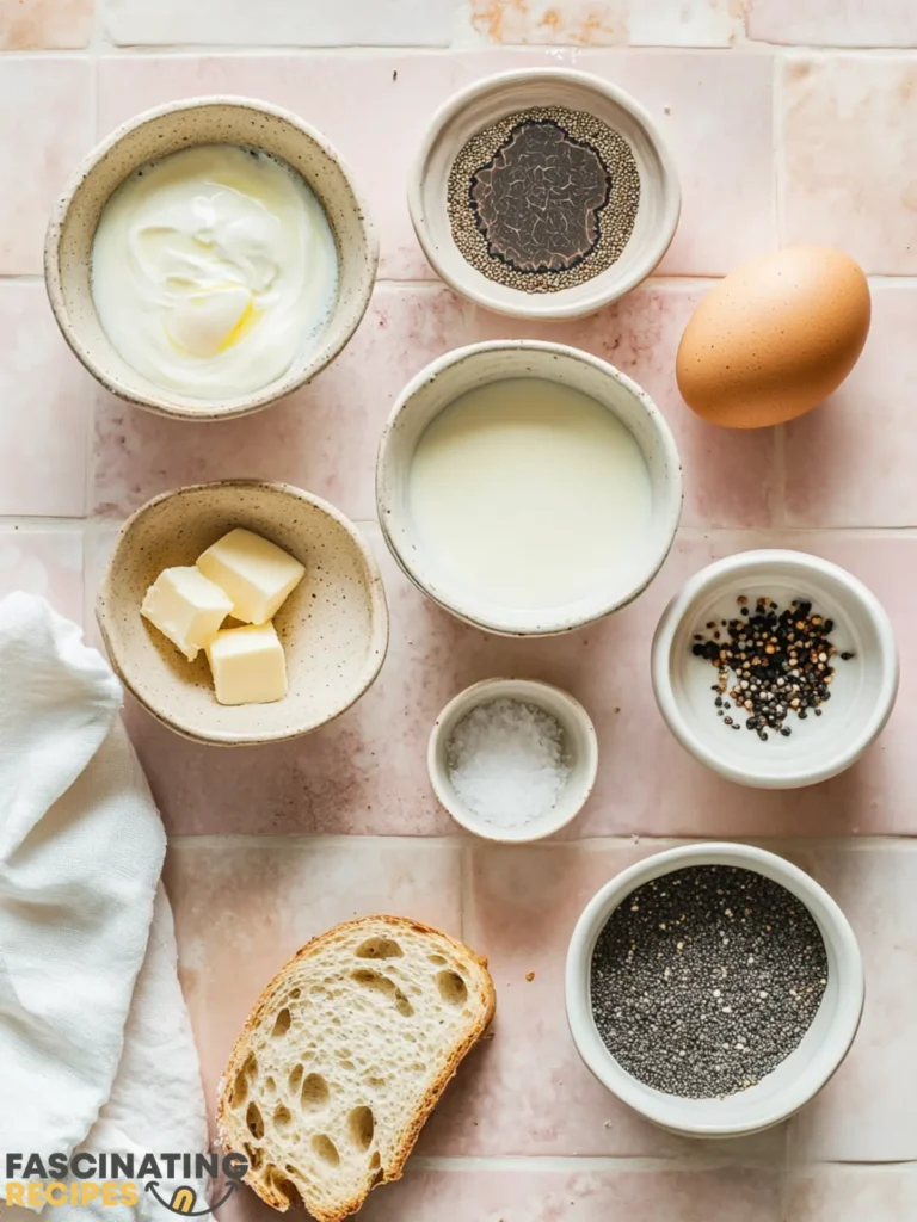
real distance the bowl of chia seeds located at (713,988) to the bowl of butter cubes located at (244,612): 17 cm
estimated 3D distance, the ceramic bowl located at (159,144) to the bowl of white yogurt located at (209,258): 3 cm
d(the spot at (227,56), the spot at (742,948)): 30 cm
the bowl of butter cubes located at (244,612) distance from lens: 53 cm
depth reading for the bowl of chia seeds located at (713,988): 53 cm
